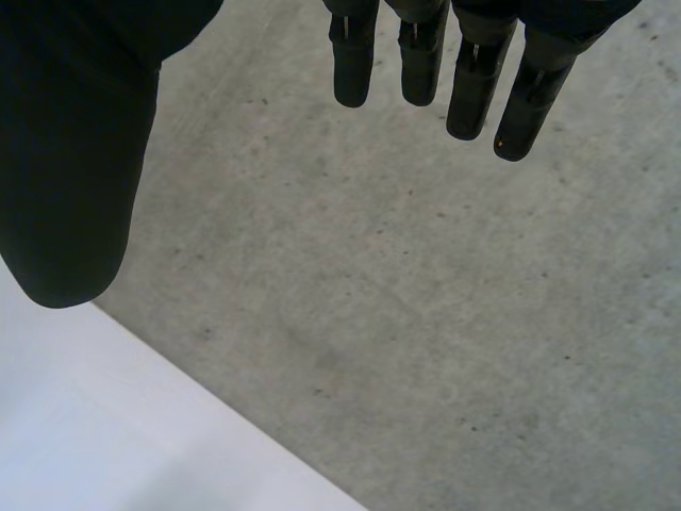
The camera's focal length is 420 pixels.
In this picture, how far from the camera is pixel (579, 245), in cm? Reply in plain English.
I'd estimate 62.5 cm.
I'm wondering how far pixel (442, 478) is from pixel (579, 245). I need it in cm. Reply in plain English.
That's roughly 41.9 cm.
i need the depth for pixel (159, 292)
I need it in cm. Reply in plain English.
Pixel (159, 292) sits about 67.1 cm away.
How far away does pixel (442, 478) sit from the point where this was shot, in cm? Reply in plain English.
65.9 cm or so.
